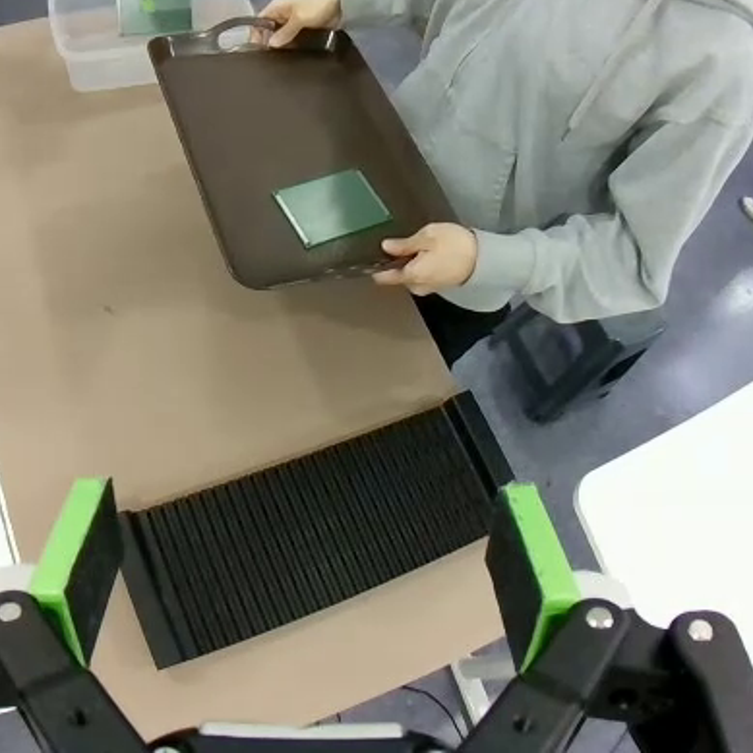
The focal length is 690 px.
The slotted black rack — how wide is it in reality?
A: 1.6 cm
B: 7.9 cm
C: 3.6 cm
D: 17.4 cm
D
